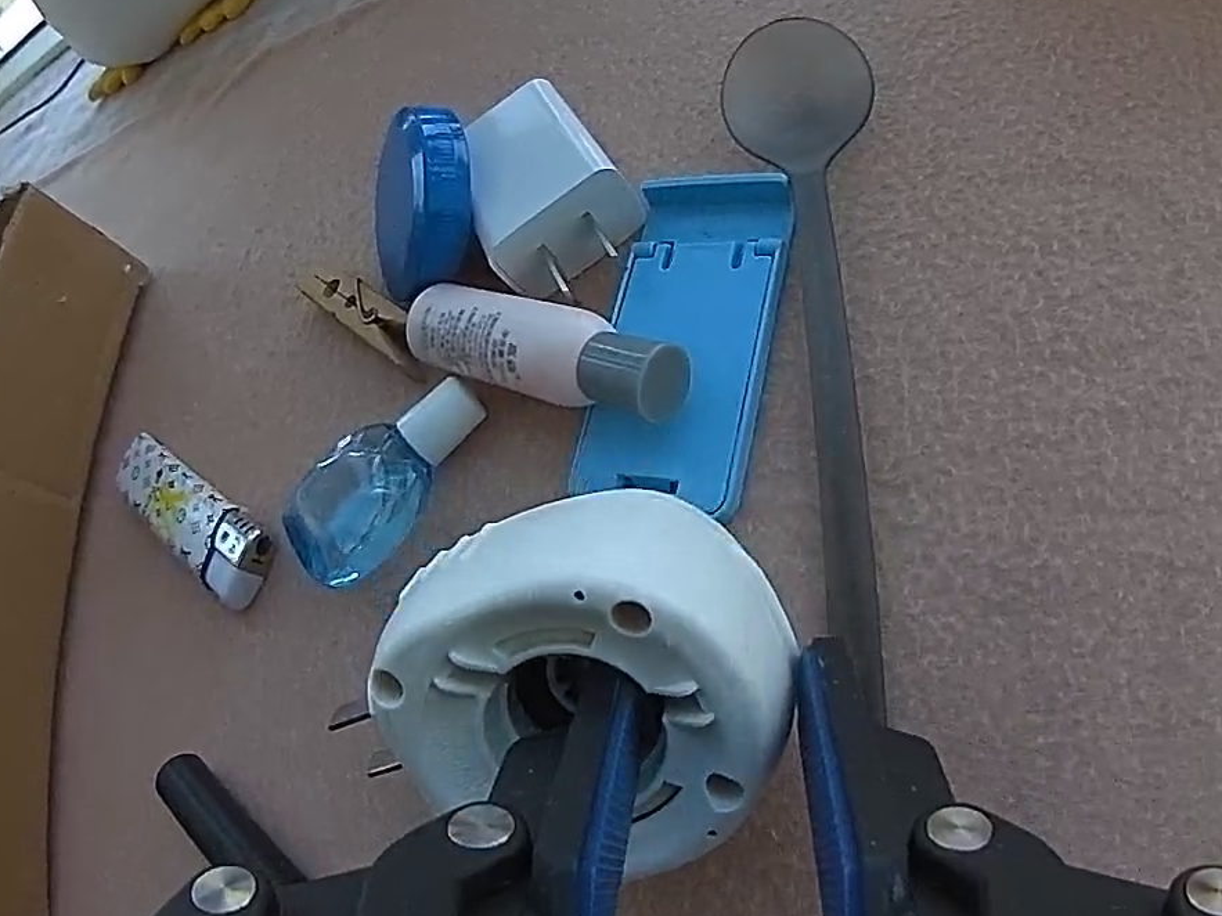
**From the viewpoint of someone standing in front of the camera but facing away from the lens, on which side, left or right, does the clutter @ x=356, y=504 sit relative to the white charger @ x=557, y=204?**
Left

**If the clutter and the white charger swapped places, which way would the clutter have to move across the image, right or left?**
Right

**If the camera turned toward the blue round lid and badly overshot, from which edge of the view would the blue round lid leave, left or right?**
Right

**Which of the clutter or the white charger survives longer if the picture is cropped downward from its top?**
The clutter

